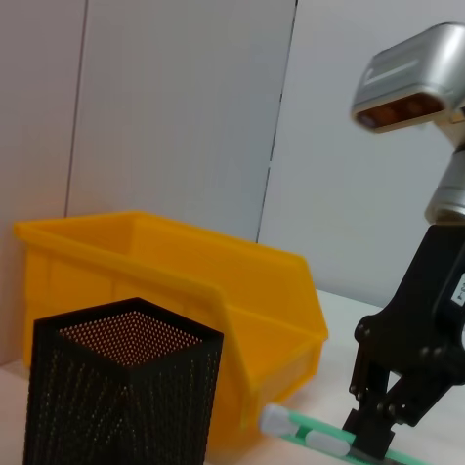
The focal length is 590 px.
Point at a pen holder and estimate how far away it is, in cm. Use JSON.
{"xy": [122, 401], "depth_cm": 28.2}
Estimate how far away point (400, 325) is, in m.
0.36
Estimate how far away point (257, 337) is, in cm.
52.2
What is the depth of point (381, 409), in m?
0.35
